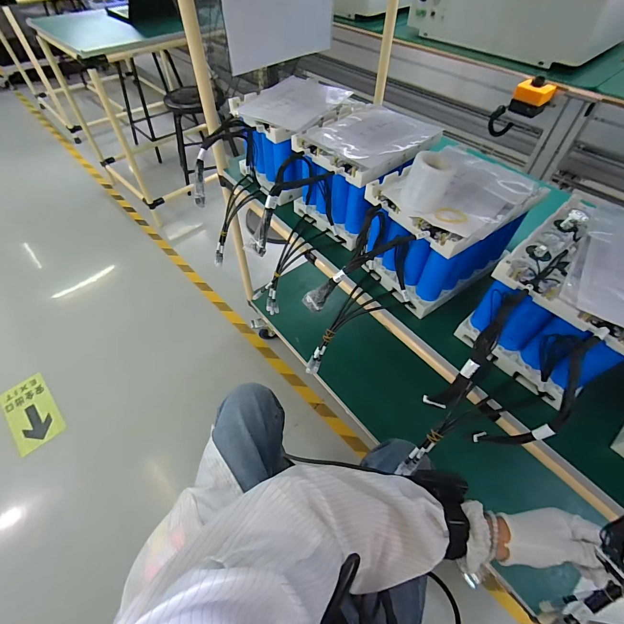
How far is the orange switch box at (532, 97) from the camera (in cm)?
87.7
